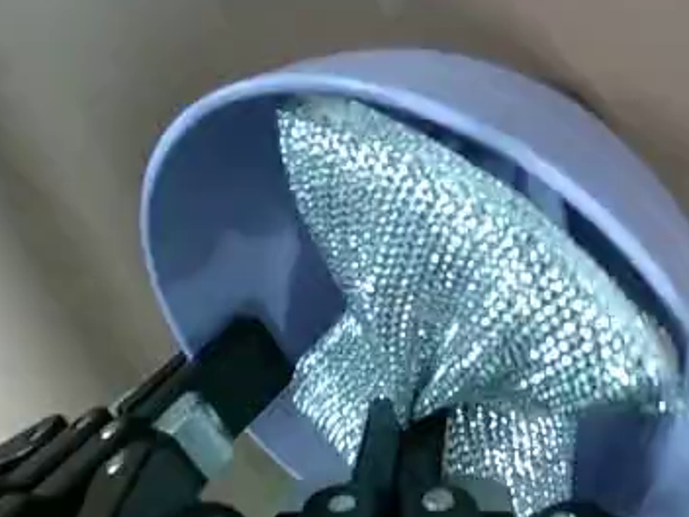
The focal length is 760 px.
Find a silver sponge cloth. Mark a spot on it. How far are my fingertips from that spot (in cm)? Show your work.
Where the fingertips would meet: pixel (413, 435), depth ~ 15.6 cm
Silver sponge cloth: pixel (480, 314), depth ~ 13.9 cm
Forward = object depth - fingertip depth = 13.9 - 15.6 = -1.7 cm
Right of the fingertips ~ 1.3 cm
Down from the fingertips ~ -2.8 cm
Total distance = sqrt(forward**2 + right**2 + down**2) = sqrt((-1.7)**2 + 1.3**2 + (-2.8)**2) = 3.5 cm
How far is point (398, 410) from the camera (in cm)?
14.1
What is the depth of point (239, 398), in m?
0.183
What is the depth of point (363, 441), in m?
0.130
